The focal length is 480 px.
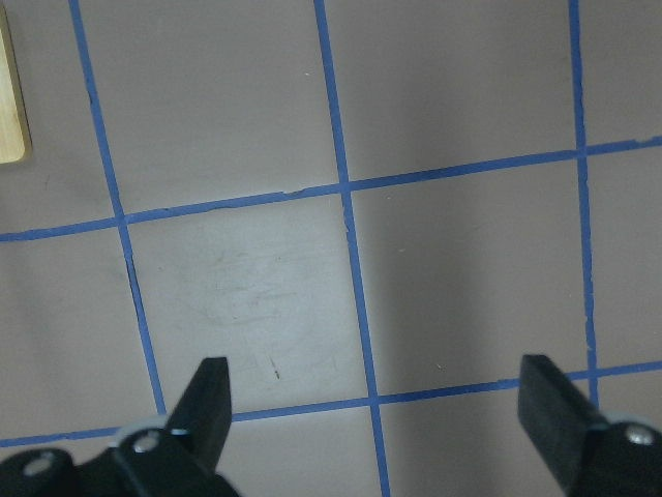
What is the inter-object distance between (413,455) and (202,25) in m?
0.514

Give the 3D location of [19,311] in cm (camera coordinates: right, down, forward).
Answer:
(-35.7, 7.2, 53.7)

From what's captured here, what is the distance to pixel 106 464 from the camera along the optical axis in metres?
0.097

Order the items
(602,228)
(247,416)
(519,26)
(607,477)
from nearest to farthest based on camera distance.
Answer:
(607,477) < (519,26) < (602,228) < (247,416)

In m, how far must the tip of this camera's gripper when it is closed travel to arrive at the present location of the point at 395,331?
0.376

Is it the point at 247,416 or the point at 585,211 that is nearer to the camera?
the point at 585,211

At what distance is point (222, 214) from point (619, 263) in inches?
16.54

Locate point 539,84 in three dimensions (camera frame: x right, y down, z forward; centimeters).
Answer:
(19.8, -16.1, 47.9)

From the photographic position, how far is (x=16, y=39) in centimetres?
48.6

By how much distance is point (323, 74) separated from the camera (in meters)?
0.483

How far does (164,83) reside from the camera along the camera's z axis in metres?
0.489

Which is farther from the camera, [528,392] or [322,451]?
[322,451]

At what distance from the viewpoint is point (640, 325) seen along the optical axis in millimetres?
518

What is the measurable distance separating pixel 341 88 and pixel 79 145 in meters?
0.279

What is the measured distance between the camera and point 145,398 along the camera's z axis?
21.70 inches

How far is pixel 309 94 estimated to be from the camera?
0.487 m

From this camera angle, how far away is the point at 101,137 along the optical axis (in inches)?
19.70

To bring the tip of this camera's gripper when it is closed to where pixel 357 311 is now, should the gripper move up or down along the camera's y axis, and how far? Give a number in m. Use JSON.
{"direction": "down", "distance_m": 0.031}

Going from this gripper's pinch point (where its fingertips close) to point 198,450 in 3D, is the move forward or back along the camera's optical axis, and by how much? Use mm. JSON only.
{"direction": "back", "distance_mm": 47}

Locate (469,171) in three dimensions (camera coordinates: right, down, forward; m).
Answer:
(0.133, -0.077, 0.495)

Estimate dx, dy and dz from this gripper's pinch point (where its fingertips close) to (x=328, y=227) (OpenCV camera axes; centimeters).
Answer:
(-2.3, -5.9, 35.1)

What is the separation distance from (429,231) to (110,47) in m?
0.375

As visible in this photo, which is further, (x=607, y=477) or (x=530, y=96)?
(x=530, y=96)

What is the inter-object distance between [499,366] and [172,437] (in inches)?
19.04

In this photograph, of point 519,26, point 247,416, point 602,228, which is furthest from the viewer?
point 247,416

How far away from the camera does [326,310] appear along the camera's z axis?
526 mm

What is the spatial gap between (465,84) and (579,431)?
43.1 centimetres
